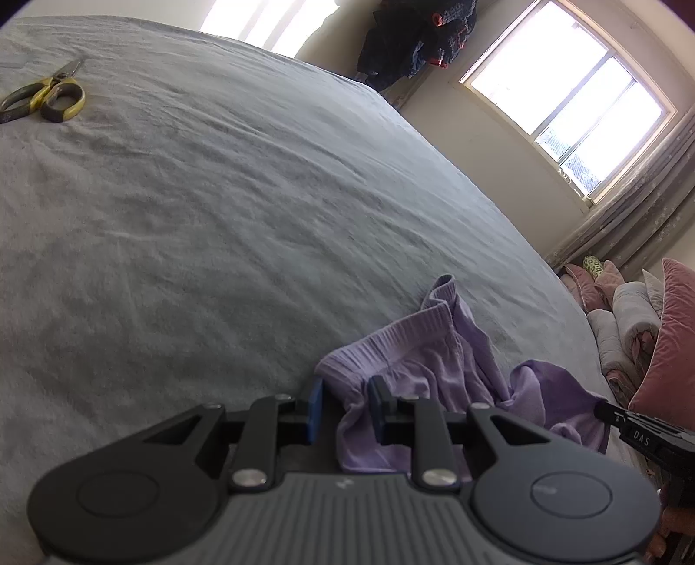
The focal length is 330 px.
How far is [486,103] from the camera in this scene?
186.9 cm

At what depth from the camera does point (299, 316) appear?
0.181m

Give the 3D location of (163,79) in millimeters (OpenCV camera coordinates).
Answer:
(-221, -277, 278)

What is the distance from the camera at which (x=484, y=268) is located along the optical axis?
1.591 feet

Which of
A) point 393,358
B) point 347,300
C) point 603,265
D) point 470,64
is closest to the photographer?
point 393,358

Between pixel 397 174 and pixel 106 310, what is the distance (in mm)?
511

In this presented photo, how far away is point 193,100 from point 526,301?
62.5cm

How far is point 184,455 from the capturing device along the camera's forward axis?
63mm

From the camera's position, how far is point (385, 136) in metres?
0.730

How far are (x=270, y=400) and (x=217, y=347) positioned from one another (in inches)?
2.03

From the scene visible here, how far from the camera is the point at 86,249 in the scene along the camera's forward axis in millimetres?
119

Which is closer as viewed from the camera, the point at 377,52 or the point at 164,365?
the point at 164,365

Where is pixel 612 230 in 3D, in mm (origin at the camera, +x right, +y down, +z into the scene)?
(1870, -535, 1660)

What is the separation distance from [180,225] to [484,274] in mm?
435

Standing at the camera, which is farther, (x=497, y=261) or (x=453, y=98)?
(x=453, y=98)

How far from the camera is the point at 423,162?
2.606 feet

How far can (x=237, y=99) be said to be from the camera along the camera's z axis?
1.137 feet

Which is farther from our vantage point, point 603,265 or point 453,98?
point 453,98

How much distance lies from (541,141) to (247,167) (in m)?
2.525

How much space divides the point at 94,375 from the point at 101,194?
11.3 centimetres

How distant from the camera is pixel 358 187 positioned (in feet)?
1.184

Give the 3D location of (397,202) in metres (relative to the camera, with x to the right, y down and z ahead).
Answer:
(0.070, -0.139, 0.416)

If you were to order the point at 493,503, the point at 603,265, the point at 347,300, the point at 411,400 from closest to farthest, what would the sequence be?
the point at 493,503, the point at 411,400, the point at 347,300, the point at 603,265
